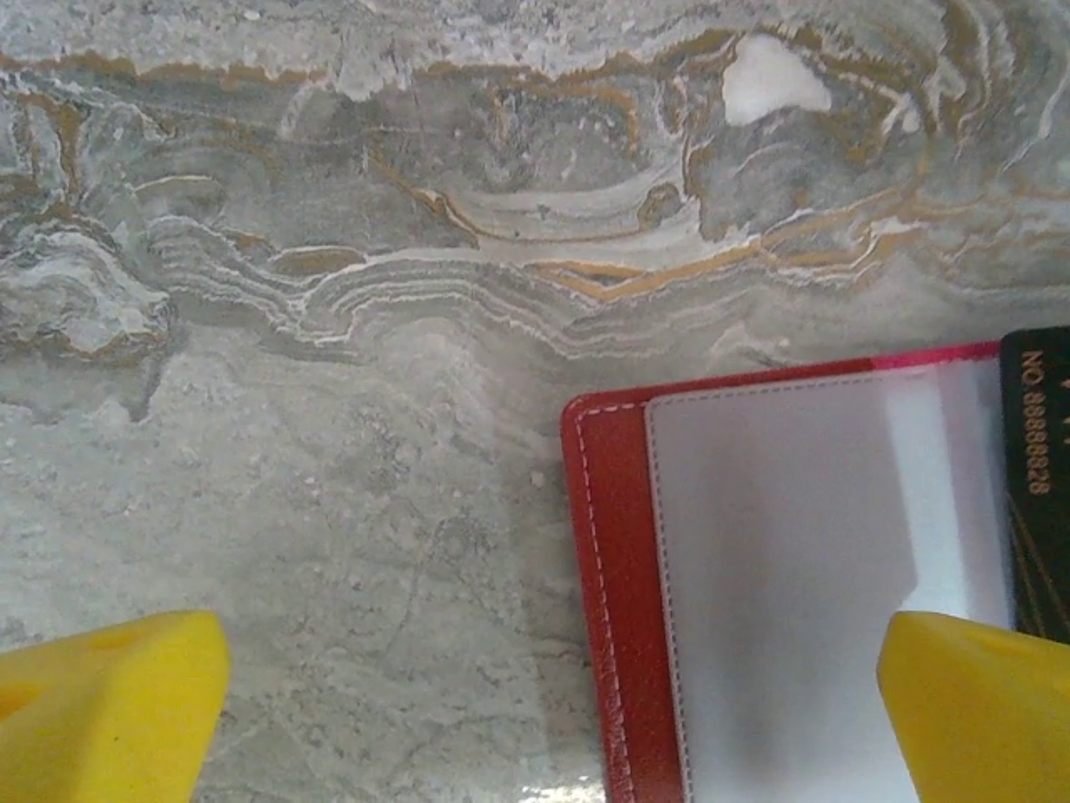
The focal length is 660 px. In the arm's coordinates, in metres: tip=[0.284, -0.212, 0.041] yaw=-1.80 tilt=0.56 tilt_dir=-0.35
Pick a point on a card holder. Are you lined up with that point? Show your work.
Card holder: at (611, 552)
Spot straight below the gripper: (542, 612)
Error right in the picture ~ 0.012 m
Error up in the picture ~ 0.011 m
Picture right, in the arm's axes = (cos(yaw), sin(yaw)) = (cos(-1.80), sin(-1.80)) = (-0.227, -0.974)
Picture up, in the arm's axes = (-sin(yaw), cos(yaw)) = (0.974, -0.227)
Move = error right * picture right + error up * picture up = 0.012 * (-0.227, -0.974) + 0.011 * (0.974, -0.227) = (0.008, -0.014) m
Goal = tip + move = (0.284, -0.212) + (0.008, -0.014) = (0.292, -0.226) m
Distance to move = sqrt(0.008**2 + (-0.014)**2) = 0.016 m
Lined up (within 0.02 m)? 0.016 < 0.02, so yes
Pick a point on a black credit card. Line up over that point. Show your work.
Black credit card: at (1040, 485)
Spot straight below the gripper: (542, 612)
Error right in the picture ~ 0.087 m
Error up in the picture ~ 0.022 m
Picture right, in the arm's axes = (cos(yaw), sin(yaw)) = (cos(-1.80), sin(-1.80)) = (-0.227, -0.974)
Picture up, in the arm's axes = (-sin(yaw), cos(yaw)) = (0.974, -0.227)
Move = error right * picture right + error up * picture up = 0.087 * (-0.227, -0.974) + 0.022 * (0.974, -0.227) = (0.002, -0.090) m
Goal = tip + move = (0.284, -0.212) + (0.002, -0.090) = (0.286, -0.302) m
Distance to move = sqrt(0.002**2 + (-0.090)**2) = 0.090 m
Lined up to begin with (within 0.02 m)? 0.090 >= 0.02, so no
